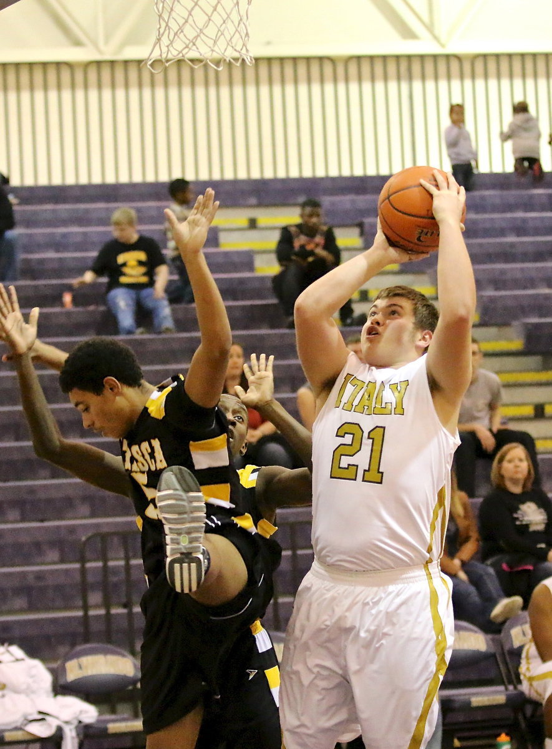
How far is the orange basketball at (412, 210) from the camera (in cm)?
704.7
